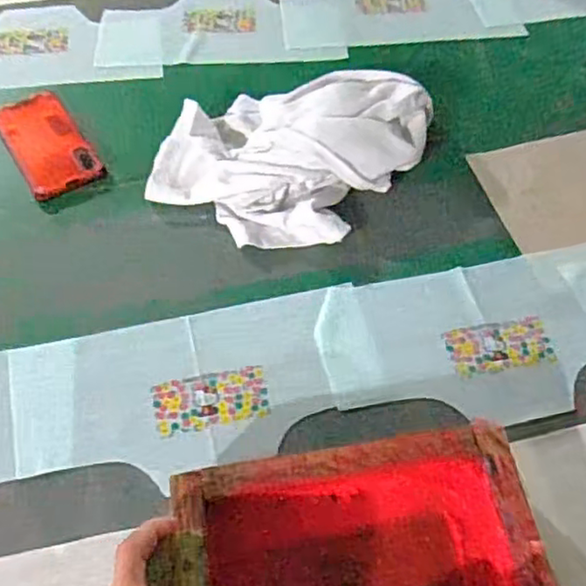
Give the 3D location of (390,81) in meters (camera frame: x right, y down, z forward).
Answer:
(0.108, -0.234, 0.731)

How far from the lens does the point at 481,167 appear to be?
0.737m

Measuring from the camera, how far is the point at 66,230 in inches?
28.02

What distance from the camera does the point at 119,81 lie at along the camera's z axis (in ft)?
2.694

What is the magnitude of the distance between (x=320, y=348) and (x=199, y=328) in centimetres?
11.7

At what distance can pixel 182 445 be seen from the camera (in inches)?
22.14

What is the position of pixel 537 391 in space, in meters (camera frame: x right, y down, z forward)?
(0.219, 0.088, 0.593)

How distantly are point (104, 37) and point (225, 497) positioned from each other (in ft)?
2.109

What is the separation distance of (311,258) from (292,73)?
292mm

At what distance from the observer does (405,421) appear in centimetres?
57.7

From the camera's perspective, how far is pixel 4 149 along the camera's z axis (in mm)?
742

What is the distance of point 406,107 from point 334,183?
0.113 meters

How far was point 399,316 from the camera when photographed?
24.87 inches

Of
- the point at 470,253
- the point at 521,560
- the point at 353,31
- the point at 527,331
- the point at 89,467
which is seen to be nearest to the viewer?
the point at 521,560

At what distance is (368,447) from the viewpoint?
49.9 cm

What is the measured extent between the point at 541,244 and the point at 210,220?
348mm

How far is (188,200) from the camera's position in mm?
695

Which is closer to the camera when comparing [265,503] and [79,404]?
[265,503]

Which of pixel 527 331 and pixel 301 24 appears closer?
pixel 527 331

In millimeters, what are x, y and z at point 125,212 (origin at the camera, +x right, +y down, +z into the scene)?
(-186, -89, 732)

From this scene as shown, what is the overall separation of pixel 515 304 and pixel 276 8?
0.530m

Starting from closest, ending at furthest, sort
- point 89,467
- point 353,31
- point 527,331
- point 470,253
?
point 89,467 → point 527,331 → point 470,253 → point 353,31

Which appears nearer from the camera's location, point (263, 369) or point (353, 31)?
point (263, 369)
